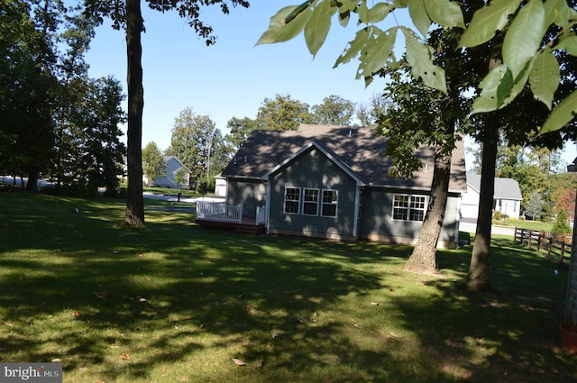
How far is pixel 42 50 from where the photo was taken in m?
13.5

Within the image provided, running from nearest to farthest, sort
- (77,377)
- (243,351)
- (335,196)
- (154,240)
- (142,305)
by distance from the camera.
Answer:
(77,377)
(243,351)
(142,305)
(154,240)
(335,196)

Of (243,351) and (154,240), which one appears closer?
(243,351)

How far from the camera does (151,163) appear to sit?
75438mm

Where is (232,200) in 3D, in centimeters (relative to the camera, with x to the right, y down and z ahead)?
(-360, 58, 2609)

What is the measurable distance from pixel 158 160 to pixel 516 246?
6493 centimetres

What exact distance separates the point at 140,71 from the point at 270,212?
11920mm

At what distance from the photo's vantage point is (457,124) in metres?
9.31

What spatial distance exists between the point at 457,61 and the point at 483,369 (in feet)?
19.5

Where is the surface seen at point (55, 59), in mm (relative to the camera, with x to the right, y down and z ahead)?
(-20620, -11726, 36125)

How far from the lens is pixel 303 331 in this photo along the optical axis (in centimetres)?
592

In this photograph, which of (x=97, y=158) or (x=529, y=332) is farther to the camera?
(x=97, y=158)

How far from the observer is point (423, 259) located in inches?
464

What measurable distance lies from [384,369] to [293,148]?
23.0m

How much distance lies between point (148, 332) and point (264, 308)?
2056 mm

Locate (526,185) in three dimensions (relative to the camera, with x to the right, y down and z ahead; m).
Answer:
(39.49, -1.05, 67.88)

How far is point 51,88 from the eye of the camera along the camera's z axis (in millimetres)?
32250

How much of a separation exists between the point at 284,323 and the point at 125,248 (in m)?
5.42

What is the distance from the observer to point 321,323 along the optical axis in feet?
20.7

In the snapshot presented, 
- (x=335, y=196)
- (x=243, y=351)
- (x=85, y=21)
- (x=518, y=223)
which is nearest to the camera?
(x=243, y=351)

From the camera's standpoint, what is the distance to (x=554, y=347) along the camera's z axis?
6.31 m

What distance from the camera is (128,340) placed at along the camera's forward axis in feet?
16.2

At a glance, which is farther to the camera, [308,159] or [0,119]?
[0,119]
